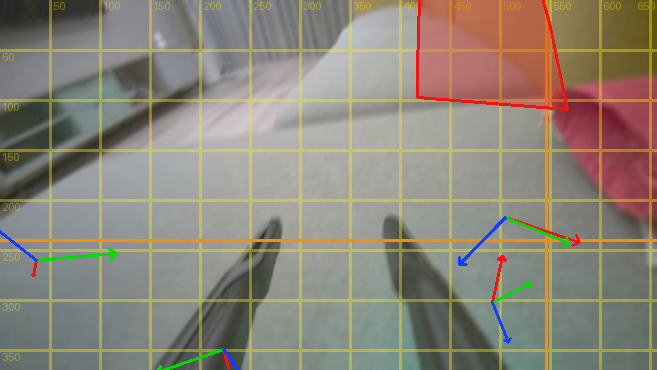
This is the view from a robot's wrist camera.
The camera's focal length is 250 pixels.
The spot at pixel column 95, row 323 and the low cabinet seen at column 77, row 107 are 2.225m apart.
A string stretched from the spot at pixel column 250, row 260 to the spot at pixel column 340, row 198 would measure 0.129m.
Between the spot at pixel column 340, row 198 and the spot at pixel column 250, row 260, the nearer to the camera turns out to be the spot at pixel column 250, row 260.
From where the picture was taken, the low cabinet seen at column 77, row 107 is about 1.616m away.
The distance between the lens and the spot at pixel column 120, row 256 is 0.215m.
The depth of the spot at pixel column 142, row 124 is 2.213m.
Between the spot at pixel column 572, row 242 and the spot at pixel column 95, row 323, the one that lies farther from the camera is the spot at pixel column 95, row 323.
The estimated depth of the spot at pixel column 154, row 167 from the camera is 0.362m.
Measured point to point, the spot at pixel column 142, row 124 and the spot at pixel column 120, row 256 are 2.600m apart.
